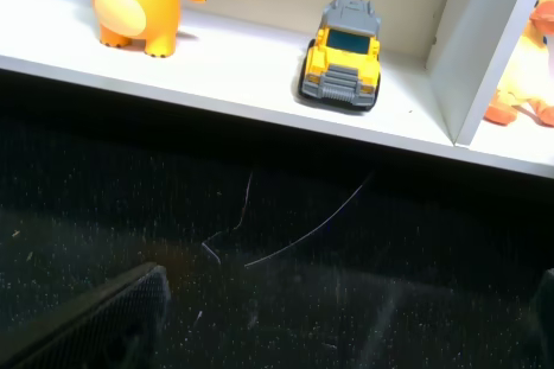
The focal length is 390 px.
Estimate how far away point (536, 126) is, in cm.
34.9
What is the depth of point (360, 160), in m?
0.44
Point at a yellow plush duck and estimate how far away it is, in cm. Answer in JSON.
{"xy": [524, 80], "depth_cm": 34.4}
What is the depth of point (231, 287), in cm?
27.2
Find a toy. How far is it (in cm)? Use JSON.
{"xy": [341, 75], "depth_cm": 27.9}
